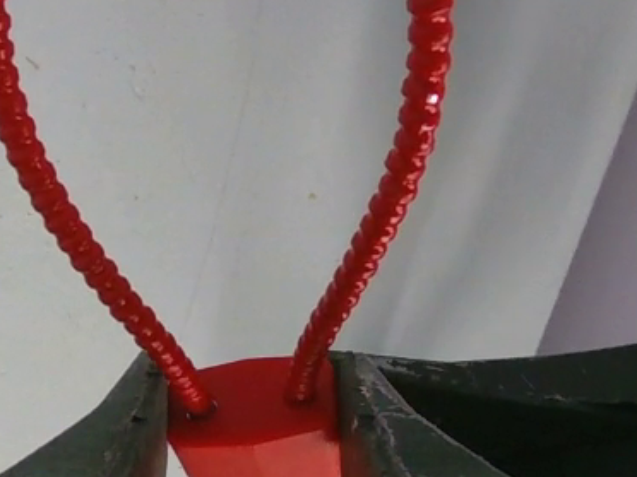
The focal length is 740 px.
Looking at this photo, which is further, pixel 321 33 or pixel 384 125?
pixel 384 125

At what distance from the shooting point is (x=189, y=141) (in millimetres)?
383

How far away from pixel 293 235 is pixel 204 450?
1.067 ft

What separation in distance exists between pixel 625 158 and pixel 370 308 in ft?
1.202

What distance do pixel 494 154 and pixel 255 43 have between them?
247mm

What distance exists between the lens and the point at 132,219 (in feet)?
1.229

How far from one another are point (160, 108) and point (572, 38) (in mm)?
372

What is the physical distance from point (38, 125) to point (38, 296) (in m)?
0.084

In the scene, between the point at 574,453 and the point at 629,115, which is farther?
the point at 629,115

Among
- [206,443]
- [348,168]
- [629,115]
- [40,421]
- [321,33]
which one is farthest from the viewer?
[629,115]

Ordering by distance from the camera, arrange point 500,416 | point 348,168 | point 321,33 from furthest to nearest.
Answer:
point 348,168 > point 321,33 > point 500,416

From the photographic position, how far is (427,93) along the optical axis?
103 mm

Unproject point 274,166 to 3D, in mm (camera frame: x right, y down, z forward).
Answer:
(-26, -41, 429)

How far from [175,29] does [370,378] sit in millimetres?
276

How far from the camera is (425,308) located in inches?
22.72

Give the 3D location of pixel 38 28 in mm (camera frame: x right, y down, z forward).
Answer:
(-121, -91, 314)

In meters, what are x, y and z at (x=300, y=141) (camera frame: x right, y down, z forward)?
(-0.011, -0.057, 0.437)

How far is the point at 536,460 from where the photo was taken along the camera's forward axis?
20.9cm

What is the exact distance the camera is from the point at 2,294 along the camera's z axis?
1.107 feet

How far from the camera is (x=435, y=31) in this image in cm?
9.9

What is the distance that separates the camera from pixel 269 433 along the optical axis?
134mm

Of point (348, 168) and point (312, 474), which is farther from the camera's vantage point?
point (348, 168)

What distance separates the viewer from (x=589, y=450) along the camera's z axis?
0.207 m
